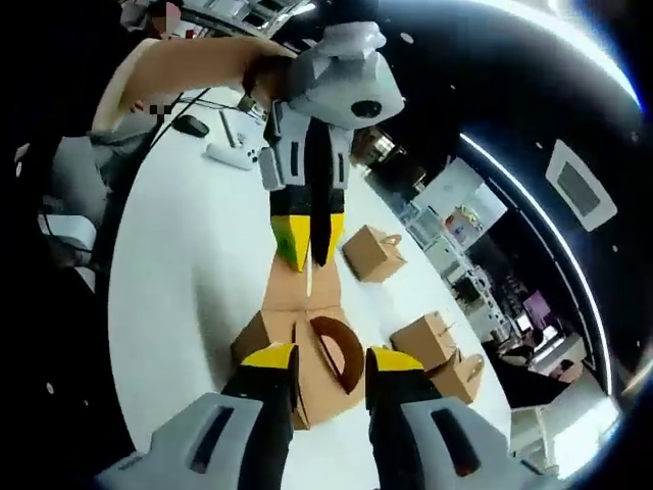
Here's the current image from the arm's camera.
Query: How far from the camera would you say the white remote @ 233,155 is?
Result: around 15.8 inches
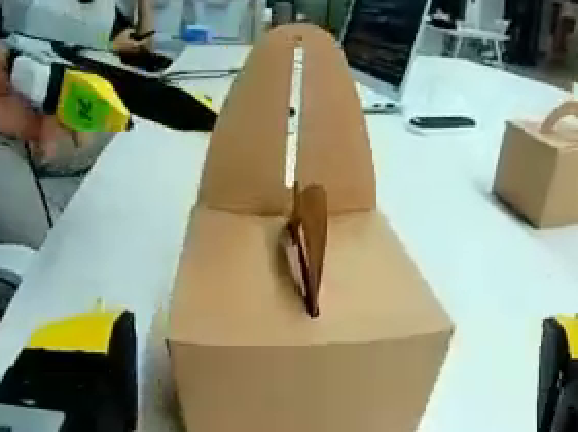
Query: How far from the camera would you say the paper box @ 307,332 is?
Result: around 5.5 inches
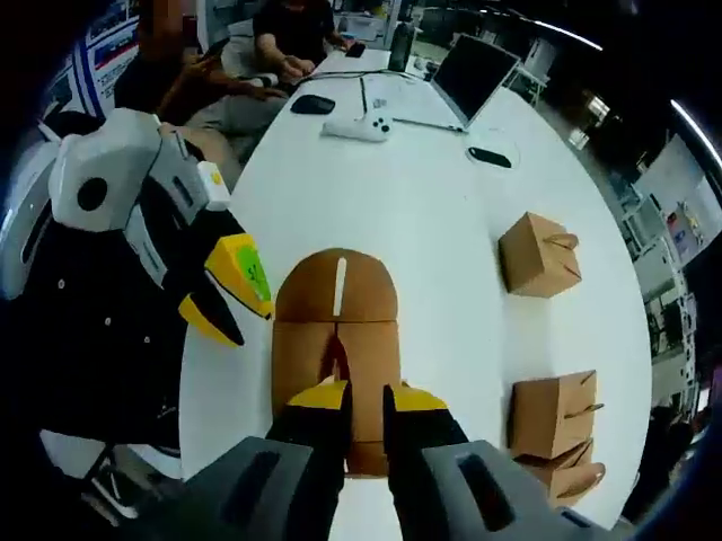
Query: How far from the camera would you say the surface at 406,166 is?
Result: around 15.3 inches
